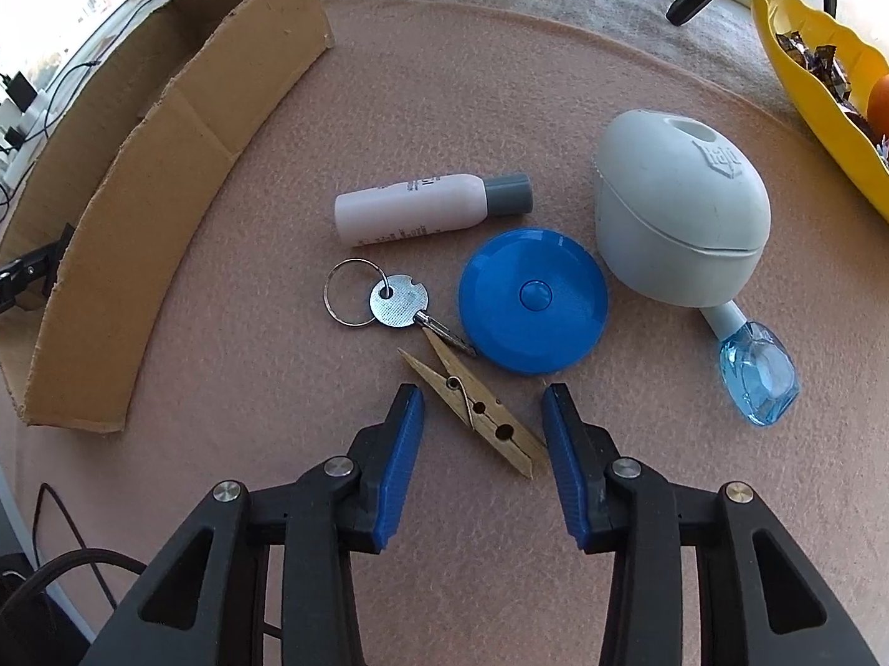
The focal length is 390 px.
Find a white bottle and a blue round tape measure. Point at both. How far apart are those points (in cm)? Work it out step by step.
White bottle: pixel (417, 208), depth ≈ 12.9 cm
Blue round tape measure: pixel (532, 299), depth ≈ 12.2 cm
Difference across the image ≈ 4.9 cm
Depth difference = 12.9 − 12.2 = 0.7 cm
Total distance = √(difference across the image² + depth difference²) = √(4.9² + 0.7²) = 4.9 cm
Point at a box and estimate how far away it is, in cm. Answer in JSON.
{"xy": [169, 161], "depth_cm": 11.2}
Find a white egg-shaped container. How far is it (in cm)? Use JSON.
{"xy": [679, 203], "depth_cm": 8.8}
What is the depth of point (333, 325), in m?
0.134
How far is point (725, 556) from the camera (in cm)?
5.1
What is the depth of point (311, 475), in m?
0.073
